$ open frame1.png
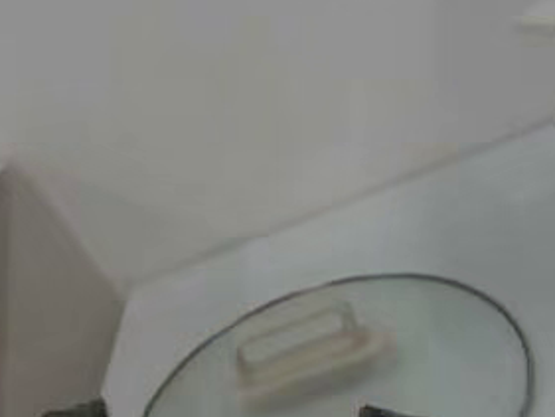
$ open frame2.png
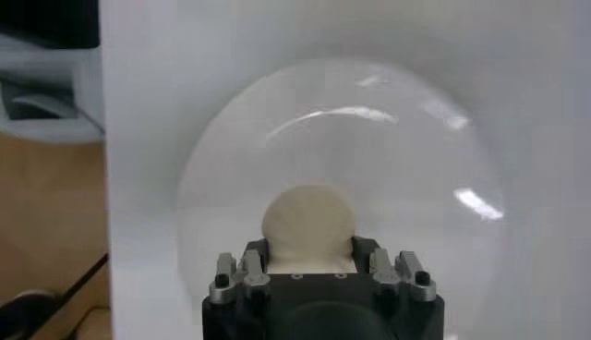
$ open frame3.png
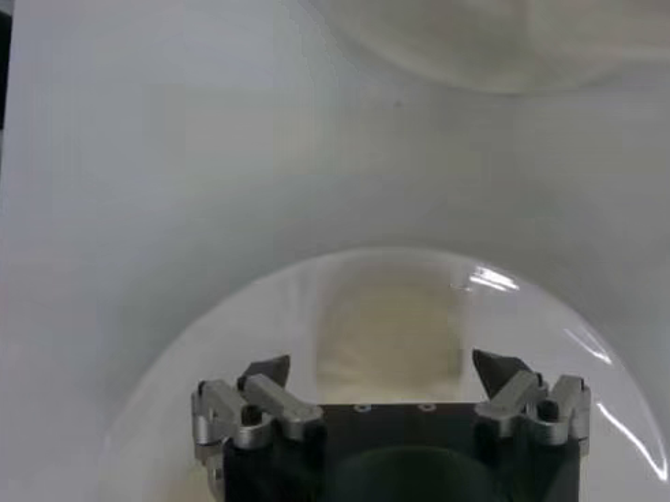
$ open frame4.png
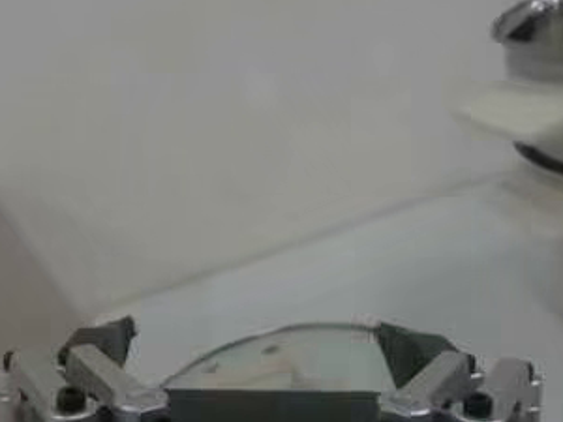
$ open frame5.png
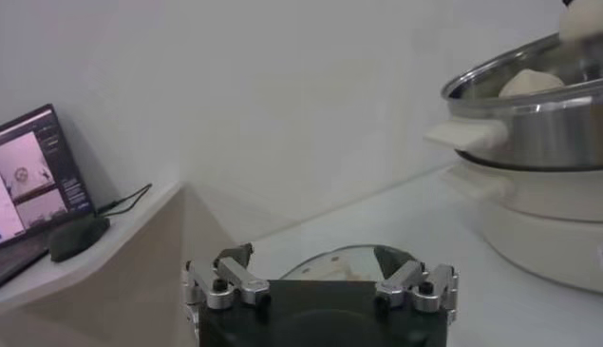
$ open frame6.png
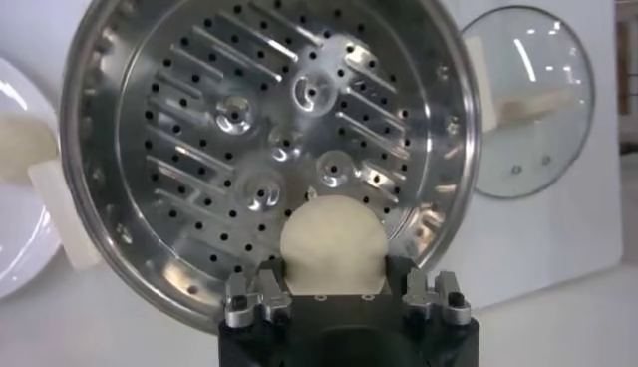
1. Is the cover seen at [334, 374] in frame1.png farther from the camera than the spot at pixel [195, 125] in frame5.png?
nope
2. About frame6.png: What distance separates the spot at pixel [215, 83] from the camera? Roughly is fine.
about 281mm
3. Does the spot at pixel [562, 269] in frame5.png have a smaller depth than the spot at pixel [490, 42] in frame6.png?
yep
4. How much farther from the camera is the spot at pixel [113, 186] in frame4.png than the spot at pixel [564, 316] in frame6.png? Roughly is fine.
189mm
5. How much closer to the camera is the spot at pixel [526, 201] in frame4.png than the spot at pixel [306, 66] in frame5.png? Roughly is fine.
273mm
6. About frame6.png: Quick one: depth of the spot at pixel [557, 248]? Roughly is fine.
about 554mm
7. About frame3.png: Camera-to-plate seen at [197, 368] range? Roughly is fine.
about 238mm
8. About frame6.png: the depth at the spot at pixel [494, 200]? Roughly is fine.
about 515mm
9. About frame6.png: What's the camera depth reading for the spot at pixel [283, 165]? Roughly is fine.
about 298mm
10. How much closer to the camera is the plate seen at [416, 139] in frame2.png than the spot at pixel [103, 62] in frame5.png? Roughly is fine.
332mm
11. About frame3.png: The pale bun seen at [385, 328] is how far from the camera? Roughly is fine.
about 244mm
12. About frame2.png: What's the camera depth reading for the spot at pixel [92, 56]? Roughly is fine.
about 731mm
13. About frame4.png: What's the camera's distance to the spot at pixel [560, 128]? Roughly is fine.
about 299mm
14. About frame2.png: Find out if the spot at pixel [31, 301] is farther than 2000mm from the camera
nope
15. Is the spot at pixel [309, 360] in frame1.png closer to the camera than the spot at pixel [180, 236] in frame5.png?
yep
